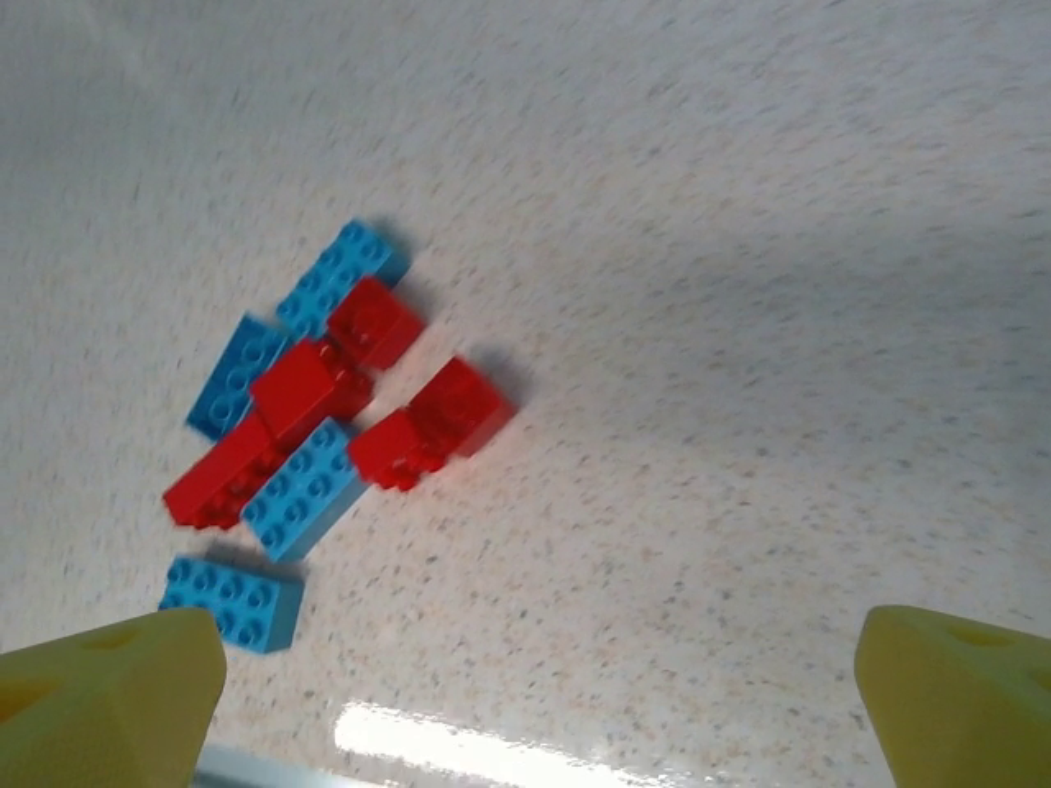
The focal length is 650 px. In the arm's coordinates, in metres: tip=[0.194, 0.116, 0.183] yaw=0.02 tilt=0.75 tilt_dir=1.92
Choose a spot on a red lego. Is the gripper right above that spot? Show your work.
Red lego: at (373, 327)
Going straight down, the gripper lands at: (667, 588)
Offset right in the picture ≈ -0.123 m
Offset up in the picture ≈ 0.116 m
Picture right, in the arm's axes = (cos(yaw), sin(yaw)) = (cos(0.02), sin(0.02)) = (1.000, 0.020)
Picture up, in the arm's axes = (-sin(yaw), cos(yaw)) = (-0.020, 1.000)
Move = offset right * picture right + offset up * picture up = -0.123 * (1.000, 0.020) + 0.116 * (-0.020, 1.000) = (-0.125, 0.114) m
Goal = tip + move = (0.194, 0.116) + (-0.125, 0.114) = (0.069, 0.230) m
Distance to move = sqrt((-0.125)^2 + 0.114^2) = 0.169 m
Lined up (within 0.02 m)? 0.169 >= 0.02, so no
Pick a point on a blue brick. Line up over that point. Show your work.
Blue brick: at (358, 253)
Going straight down, the gripper lands at: (667, 588)
Offset right in the picture ≈ -0.132 m
Offset up in the picture ≈ 0.154 m
Picture right, in the arm's axes = (cos(yaw), sin(yaw)) = (cos(0.02), sin(0.02)) = (1.000, 0.020)
Picture up, in the arm's axes = (-sin(yaw), cos(yaw)) = (-0.020, 1.000)
Move = offset right * picture right + offset up * picture up = -0.132 * (1.000, 0.020) + 0.154 * (-0.020, 1.000) = (-0.135, 0.151) m
Goal = tip + move = (0.194, 0.116) + (-0.135, 0.151) = (0.059, 0.267) m
Distance to move = sqrt((-0.135)^2 + 0.151^2) = 0.203 m
Lined up before moving (within 0.02 m)? 0.203 >= 0.02, so no
